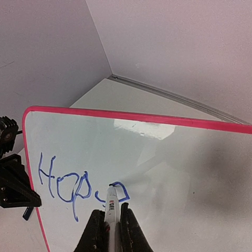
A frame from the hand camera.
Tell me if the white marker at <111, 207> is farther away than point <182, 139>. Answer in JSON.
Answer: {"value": false}
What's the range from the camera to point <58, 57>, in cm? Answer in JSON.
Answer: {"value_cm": 54.4}
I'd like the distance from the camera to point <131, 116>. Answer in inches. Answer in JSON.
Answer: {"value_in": 5.8}
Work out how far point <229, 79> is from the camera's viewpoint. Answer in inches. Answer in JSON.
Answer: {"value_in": 15.7}
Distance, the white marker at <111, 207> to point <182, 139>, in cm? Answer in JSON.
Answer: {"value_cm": 7.5}
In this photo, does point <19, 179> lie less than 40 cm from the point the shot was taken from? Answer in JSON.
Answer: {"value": true}
